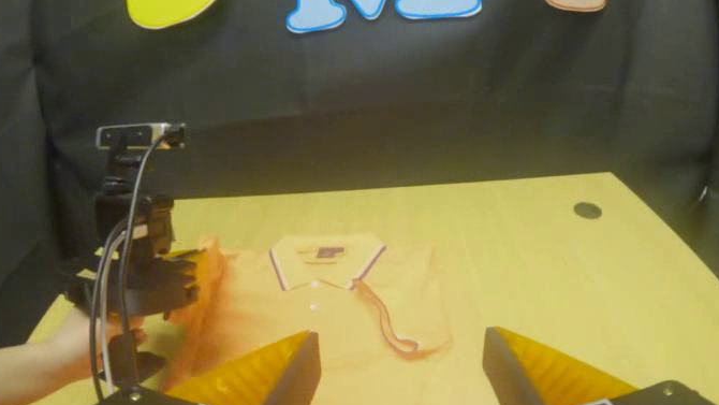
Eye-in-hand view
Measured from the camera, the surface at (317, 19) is five hundred forty-five millimetres away.
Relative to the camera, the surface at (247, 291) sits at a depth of four hundred fifty-four millimetres.
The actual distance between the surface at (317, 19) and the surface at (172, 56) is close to three hundred twenty-nine millimetres.
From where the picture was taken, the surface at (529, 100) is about five hundred eighty-four millimetres away.
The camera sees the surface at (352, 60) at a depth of five hundred eighty-one millimetres.
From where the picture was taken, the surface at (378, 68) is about five hundred eighty-four millimetres away.
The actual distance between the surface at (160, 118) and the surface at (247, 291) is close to five hundred six millimetres.
